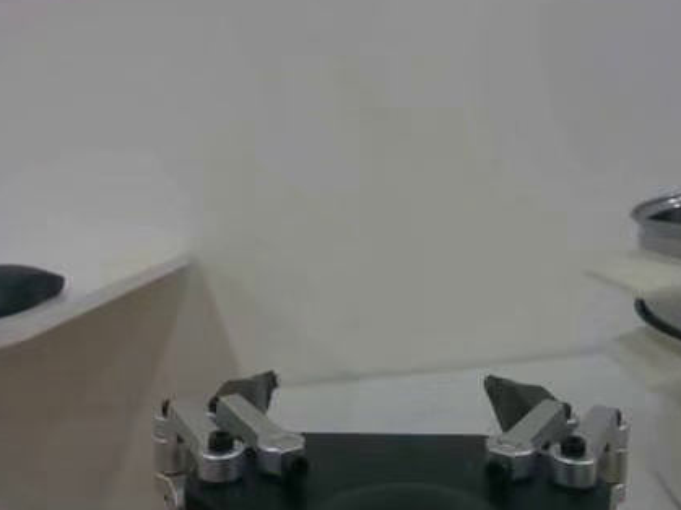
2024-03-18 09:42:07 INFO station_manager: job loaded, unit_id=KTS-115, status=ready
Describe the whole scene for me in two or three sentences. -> A gripper with two open metal fingers points toward a plain, pale wall. A dark, rounded object rests on a white shelf or ledge at the left, partly cut off by the frame. At the right edge, a silver-rimmed item and a dark-edged item below it are only partly in view.
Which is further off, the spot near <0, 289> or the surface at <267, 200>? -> The surface at <267, 200>.
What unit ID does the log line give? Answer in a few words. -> KTS-115
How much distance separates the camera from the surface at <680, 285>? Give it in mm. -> 307mm.
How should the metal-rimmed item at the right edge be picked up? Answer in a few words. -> Grip its rim gently and keep it level.
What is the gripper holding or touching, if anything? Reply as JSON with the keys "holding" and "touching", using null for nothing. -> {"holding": null, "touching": null}
